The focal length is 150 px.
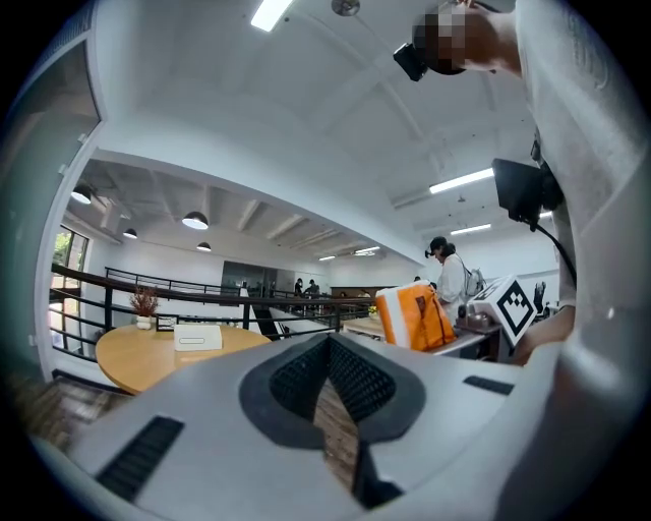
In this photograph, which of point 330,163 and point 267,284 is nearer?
point 330,163

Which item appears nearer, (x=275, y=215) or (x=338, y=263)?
(x=275, y=215)

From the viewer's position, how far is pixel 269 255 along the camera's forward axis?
6464 millimetres

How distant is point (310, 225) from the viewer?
16.879ft

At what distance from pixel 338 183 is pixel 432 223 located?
12.450 ft

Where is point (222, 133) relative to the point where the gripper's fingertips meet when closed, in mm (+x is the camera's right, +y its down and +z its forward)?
(-1214, -1520, 1172)

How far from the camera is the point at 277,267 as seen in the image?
662.1 centimetres

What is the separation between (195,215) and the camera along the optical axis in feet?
7.103

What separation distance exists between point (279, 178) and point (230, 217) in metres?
4.052

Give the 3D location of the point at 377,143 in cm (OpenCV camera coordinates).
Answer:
(92.8, -209.2, 231.5)

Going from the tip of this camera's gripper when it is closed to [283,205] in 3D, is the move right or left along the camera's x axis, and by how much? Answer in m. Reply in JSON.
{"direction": "left", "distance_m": 0.529}

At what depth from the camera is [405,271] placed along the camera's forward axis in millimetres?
5461

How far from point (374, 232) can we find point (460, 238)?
4.033 m

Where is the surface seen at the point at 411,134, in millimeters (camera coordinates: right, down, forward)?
(1449, -2134, 1995)

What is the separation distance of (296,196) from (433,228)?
483.7 cm

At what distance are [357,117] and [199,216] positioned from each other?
10.208 ft

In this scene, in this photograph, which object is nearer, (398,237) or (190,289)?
(398,237)

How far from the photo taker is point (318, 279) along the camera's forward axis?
281.54 inches

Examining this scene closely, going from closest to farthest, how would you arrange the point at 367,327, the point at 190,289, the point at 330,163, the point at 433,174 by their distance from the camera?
1. the point at 367,327
2. the point at 330,163
3. the point at 433,174
4. the point at 190,289

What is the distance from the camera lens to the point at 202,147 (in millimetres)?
1140

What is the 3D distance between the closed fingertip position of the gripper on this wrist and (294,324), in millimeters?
5388

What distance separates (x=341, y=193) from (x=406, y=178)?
70.42 inches

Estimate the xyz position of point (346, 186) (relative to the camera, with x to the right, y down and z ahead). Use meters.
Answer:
(0.353, -1.290, 2.546)

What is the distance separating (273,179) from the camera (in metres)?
1.642

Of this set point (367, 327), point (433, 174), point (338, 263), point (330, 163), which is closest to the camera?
point (367, 327)

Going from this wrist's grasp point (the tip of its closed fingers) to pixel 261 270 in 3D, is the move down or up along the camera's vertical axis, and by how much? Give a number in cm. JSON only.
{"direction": "down", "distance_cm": 38.4}

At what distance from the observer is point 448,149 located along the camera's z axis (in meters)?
2.033
